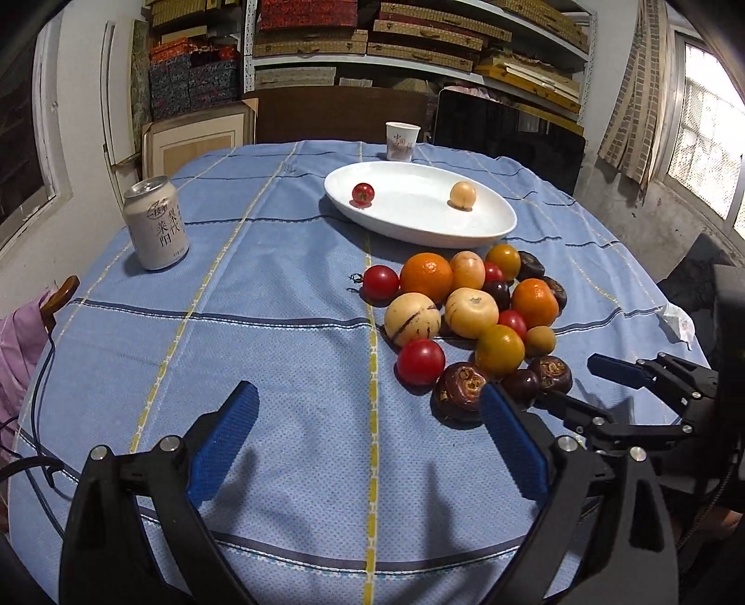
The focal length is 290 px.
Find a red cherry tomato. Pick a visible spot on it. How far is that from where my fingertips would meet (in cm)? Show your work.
Where the fingertips would meet: at (367, 381), depth ~ 13.1 cm
Red cherry tomato: at (378, 280), depth ~ 22.9 cm
Ahead = object depth - fingertip depth = 22.9 - 13.1 = 9.8 cm
Right of the fingertips ~ 0.9 cm
Down from the fingertips ~ -5.6 cm
Straight-line distance = sqrt(ahead**2 + right**2 + down**2) = sqrt(9.8**2 + 0.9**2 + (-5.6)**2) = 11.3 cm
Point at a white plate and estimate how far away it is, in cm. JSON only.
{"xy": [409, 209], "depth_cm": 36.5}
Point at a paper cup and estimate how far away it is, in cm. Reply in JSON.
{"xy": [402, 135], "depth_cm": 50.2}
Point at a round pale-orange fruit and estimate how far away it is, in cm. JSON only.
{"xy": [534, 299], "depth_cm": 21.0}
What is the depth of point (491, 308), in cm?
20.5
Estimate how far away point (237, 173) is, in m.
0.453
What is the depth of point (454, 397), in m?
0.161
